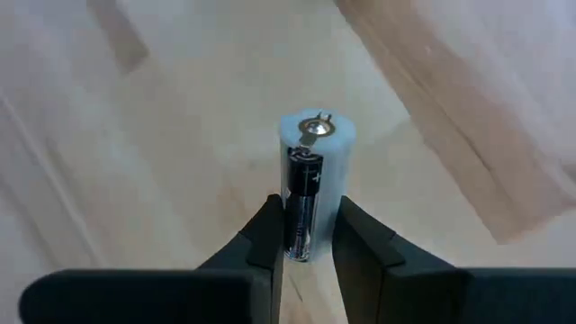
- distance camera to pixel (134,32): 15.8 cm
- nearest to cam (pixel (462,168)|pixel (243,235)): Pixel (243,235)
- less depth (pixel (429,21) vs pixel (148,165)): Pixel (429,21)
- pixel (473,138) depth estimate: 13.3 cm
- pixel (545,264) camera depth: 13.3 cm
